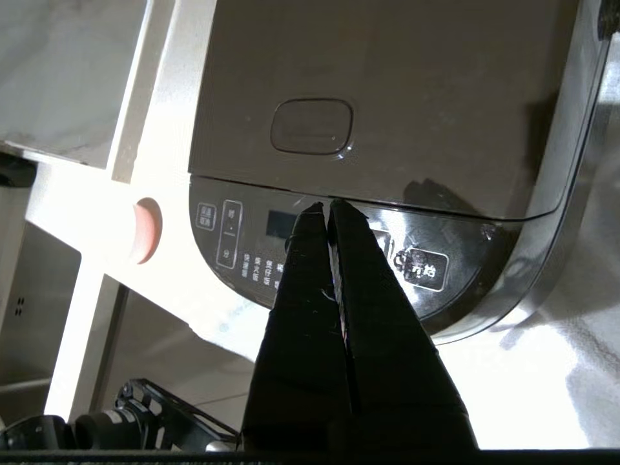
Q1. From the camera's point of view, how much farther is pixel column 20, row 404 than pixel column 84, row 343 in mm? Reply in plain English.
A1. Seen from the camera, pixel column 20, row 404 lies further off than pixel column 84, row 343 by about 278mm.

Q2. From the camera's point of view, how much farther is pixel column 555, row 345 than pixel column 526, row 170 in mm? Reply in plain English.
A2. Seen from the camera, pixel column 555, row 345 lies further off than pixel column 526, row 170 by about 139mm.

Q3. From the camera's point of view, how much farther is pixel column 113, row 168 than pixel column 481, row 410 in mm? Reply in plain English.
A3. Seen from the camera, pixel column 113, row 168 lies further off than pixel column 481, row 410 by about 395mm.

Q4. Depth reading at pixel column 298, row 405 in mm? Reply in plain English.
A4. Seen from the camera, pixel column 298, row 405 lies at a depth of 67mm.

